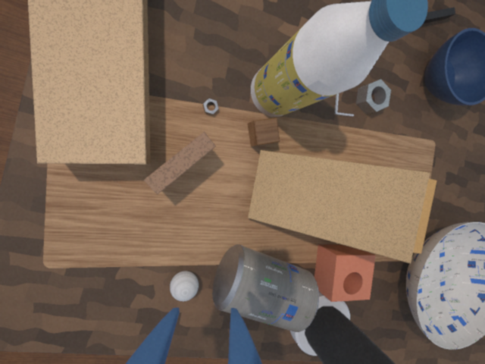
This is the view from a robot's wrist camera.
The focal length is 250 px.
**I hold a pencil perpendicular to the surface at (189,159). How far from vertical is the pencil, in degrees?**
0°.

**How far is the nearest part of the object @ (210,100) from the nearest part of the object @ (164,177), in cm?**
3 centimetres.

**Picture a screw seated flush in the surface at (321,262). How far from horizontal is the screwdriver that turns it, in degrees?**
0°.

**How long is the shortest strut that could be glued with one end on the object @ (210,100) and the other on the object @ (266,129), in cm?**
4 centimetres.

